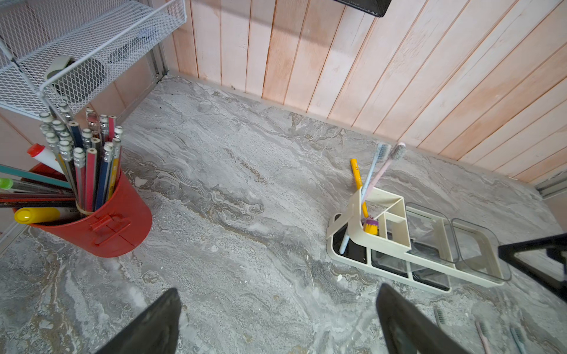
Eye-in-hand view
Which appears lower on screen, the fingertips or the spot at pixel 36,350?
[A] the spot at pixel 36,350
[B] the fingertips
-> A
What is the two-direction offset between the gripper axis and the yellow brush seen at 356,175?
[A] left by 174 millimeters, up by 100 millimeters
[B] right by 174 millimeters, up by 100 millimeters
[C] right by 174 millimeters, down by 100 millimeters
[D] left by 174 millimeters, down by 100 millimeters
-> C
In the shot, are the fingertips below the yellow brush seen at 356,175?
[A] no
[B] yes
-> B
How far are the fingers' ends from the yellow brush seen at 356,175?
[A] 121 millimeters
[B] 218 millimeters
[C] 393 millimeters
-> C
